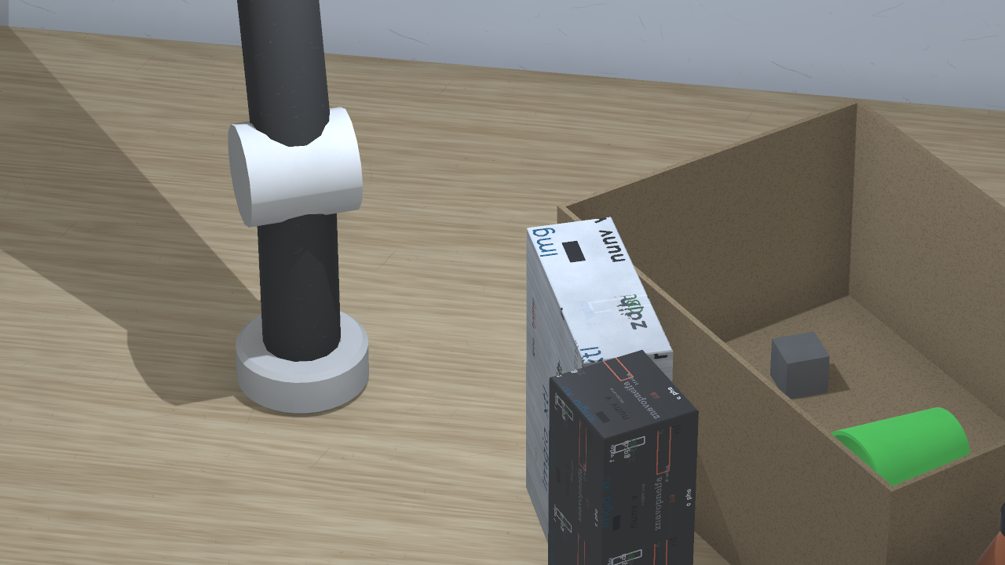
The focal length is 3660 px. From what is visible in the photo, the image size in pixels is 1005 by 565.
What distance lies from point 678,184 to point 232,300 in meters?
0.370

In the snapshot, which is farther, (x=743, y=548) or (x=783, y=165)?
(x=783, y=165)

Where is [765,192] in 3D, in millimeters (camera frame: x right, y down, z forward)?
(189, -65, 2639)

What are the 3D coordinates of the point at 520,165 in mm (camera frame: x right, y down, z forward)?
(15, -93, 2891)

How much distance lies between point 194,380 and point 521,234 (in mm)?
304

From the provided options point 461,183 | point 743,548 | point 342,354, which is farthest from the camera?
point 461,183

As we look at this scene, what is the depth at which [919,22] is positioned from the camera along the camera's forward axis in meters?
2.922

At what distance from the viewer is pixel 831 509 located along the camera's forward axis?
2342mm

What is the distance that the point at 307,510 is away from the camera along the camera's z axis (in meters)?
2.531

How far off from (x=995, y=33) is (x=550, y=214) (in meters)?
0.394

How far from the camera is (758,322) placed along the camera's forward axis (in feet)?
8.872

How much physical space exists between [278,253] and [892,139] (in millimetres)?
447

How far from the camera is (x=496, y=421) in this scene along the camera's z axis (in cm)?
261.5

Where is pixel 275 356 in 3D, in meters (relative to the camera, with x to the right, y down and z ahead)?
(-0.163, 0.053, 2.620)

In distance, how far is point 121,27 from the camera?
10.003ft

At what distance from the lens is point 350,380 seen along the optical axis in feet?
8.597

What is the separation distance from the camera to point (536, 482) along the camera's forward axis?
2.512 meters

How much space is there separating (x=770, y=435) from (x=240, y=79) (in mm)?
775

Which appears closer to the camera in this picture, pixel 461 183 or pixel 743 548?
pixel 743 548

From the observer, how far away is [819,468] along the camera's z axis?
7.676 ft

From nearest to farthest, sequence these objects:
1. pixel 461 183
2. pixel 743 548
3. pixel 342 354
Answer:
pixel 743 548
pixel 342 354
pixel 461 183

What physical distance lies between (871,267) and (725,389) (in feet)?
1.057
